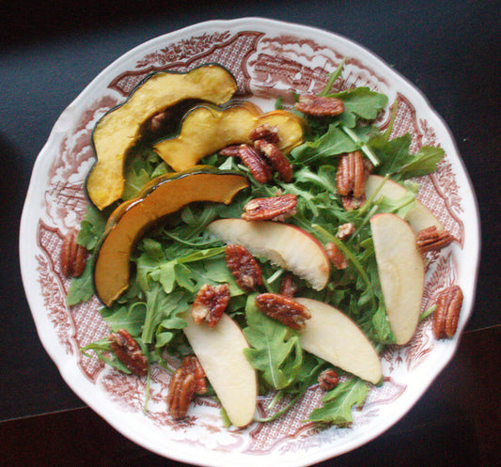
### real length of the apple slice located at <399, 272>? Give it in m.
0.071 metres.

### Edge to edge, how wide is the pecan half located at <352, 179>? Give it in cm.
1.7 centimetres.

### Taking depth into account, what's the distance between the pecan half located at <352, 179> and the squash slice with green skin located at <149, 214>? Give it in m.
0.114 metres.

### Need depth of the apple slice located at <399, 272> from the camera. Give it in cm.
38.8 centimetres.

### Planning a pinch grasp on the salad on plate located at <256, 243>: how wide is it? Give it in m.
0.215 metres.

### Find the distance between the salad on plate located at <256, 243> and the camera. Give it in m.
0.388 metres.

